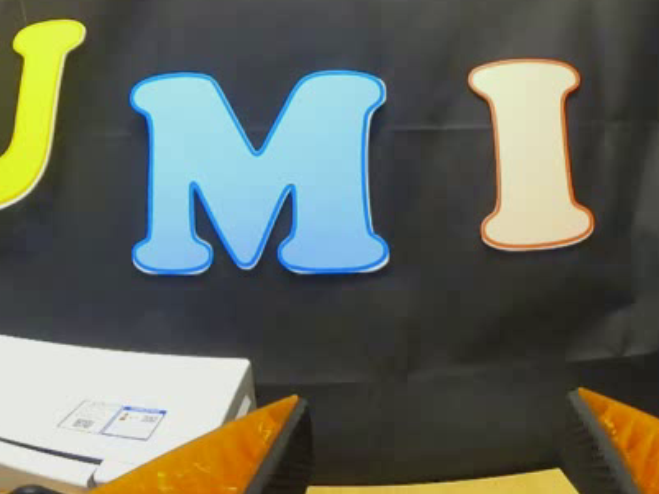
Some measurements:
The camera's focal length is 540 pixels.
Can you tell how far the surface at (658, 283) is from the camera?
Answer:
656 mm.
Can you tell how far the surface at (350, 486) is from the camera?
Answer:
672 mm.
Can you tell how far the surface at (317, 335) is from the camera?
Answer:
673 mm.
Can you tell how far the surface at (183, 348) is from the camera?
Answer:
675 mm.
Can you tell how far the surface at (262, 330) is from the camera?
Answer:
673 mm.
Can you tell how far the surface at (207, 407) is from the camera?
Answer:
474 mm.
